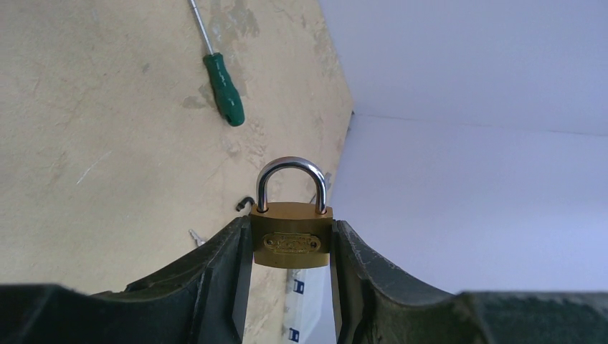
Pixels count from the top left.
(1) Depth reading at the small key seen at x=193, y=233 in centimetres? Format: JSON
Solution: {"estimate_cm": 36.6}
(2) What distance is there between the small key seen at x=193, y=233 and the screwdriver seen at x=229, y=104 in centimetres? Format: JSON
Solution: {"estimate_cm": 15.8}
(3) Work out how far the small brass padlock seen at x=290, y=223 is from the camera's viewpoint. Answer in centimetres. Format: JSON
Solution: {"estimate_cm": 13.2}
